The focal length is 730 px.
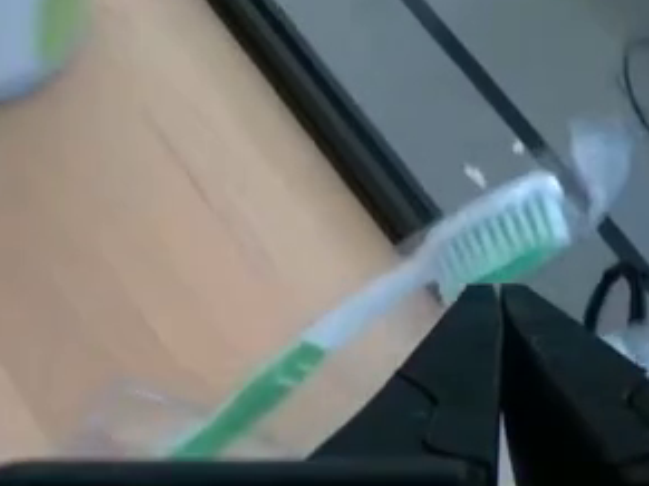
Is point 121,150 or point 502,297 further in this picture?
point 121,150

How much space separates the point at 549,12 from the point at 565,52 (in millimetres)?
155

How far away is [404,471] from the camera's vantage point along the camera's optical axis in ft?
0.118

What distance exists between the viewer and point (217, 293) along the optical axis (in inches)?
11.44

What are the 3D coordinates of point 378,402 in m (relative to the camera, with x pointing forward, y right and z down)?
(0.070, 0.005, 0.015)

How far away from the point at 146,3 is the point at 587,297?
4.326 ft

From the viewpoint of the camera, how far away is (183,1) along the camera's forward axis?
1.167ft

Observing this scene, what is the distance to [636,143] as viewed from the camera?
1.806m

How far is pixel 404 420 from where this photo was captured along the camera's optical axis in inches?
2.58

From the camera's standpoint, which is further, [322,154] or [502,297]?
[322,154]

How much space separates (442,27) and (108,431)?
165.9cm

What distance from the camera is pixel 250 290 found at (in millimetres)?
296

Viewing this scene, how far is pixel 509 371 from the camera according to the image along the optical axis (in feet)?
0.288

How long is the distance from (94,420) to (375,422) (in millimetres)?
209

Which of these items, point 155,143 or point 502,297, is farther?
point 155,143

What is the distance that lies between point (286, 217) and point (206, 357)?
72mm

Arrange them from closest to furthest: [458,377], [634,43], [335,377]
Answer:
1. [458,377]
2. [335,377]
3. [634,43]

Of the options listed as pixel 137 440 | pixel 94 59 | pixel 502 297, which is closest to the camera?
pixel 502 297

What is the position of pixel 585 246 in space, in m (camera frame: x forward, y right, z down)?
(1.550, 0.583, 0.009)

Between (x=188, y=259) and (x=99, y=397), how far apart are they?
6.2cm

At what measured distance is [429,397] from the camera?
70 mm

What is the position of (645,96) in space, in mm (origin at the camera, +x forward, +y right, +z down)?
(1923, 913, -413)

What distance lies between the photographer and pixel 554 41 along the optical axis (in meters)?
1.896
